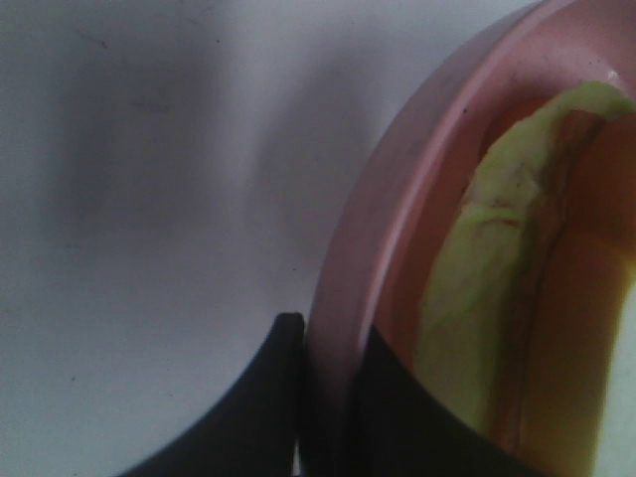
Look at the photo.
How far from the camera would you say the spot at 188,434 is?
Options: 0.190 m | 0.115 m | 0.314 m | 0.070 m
0.070 m
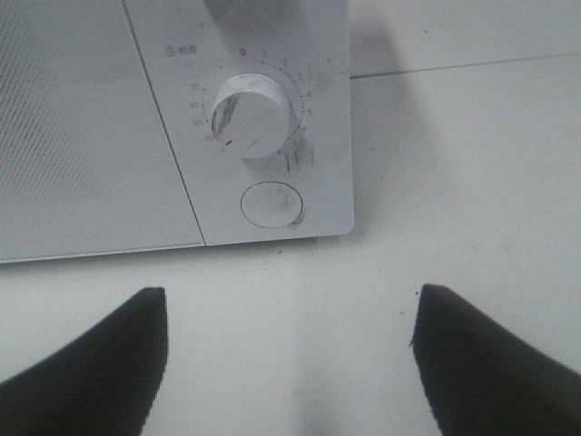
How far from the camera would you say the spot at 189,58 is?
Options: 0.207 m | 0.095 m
0.207 m
